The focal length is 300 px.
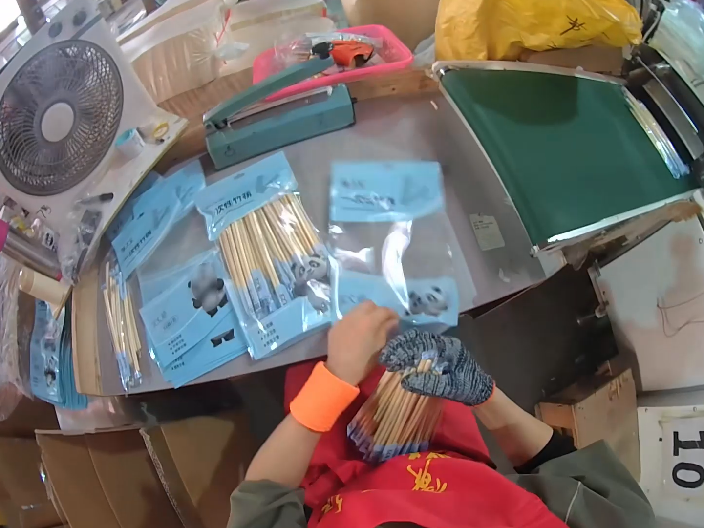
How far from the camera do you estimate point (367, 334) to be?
1.155ft

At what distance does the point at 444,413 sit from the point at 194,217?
1.856 feet

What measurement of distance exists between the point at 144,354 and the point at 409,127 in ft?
2.22

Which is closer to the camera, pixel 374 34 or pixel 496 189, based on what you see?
pixel 496 189

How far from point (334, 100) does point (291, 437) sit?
1.859ft

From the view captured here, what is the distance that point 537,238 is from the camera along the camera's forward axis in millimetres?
379

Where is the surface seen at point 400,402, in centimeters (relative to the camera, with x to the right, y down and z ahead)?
(5.5, 16.3, 32.6)

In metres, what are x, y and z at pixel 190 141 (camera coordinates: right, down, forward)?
(-0.356, -0.266, 0.550)

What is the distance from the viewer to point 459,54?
1.842ft

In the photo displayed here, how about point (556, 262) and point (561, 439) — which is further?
point (556, 262)

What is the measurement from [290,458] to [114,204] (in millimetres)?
573

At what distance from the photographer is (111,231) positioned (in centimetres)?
53.1

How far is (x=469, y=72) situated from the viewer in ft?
1.56

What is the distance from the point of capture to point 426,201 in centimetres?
50.0

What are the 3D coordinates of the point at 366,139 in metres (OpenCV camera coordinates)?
(0.027, -0.246, 0.559)

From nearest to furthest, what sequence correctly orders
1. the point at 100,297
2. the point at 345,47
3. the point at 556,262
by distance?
the point at 556,262 < the point at 100,297 < the point at 345,47

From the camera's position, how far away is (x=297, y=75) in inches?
18.01

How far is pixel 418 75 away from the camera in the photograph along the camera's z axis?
57.0 centimetres

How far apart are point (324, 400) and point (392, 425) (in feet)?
0.32

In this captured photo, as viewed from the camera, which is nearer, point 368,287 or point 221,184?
point 368,287

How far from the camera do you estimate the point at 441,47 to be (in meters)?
0.58

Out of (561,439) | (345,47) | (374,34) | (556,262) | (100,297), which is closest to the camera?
(561,439)

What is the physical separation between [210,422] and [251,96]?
0.72 meters
